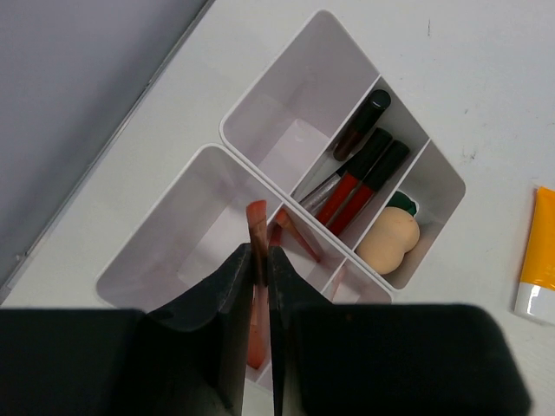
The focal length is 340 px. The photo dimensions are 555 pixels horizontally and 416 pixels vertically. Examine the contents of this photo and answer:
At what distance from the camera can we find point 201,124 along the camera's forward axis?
12.19 inches

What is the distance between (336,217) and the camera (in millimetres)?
270

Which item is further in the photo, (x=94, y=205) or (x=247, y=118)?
(x=94, y=205)

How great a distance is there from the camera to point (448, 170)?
9.17 inches

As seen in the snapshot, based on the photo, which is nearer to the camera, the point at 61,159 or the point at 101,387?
the point at 101,387

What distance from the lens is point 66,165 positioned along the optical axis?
0.312m

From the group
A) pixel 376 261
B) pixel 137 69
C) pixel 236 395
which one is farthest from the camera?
pixel 137 69

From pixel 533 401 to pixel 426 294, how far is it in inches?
4.86

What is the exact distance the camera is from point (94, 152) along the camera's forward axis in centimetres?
32.6

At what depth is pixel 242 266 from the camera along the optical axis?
0.115m

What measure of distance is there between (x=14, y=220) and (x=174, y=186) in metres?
0.220

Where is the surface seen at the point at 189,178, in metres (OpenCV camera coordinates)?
(-0.043, -0.018, 0.173)

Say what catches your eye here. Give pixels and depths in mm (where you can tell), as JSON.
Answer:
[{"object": "box", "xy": [269, 75], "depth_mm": 180}, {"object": "thin pink stick", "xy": [256, 224]}]

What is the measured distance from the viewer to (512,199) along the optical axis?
30.6 cm

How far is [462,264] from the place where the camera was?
0.296m

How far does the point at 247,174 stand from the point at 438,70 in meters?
0.250

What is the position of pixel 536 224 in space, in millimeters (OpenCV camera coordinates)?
(231, 10, 295)

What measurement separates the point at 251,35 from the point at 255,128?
157mm
